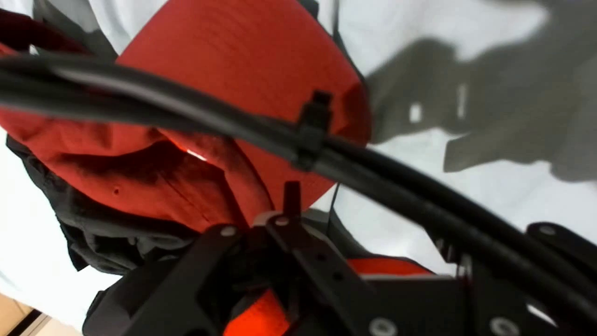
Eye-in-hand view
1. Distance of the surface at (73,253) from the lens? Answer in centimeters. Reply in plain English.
Along the camera's viewing axis, the surface at (73,253) is 28.2cm out.
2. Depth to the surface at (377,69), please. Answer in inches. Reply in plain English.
Seen from the camera, the surface at (377,69) lies at a depth of 6.9in.
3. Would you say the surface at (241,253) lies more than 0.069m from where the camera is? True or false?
true
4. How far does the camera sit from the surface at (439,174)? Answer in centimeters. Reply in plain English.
The z-distance from the camera to the surface at (439,174) is 19.6cm.
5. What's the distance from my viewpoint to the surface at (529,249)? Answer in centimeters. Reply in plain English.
The surface at (529,249) appears at a camera distance of 8.9cm.
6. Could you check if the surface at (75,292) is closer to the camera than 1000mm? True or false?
true
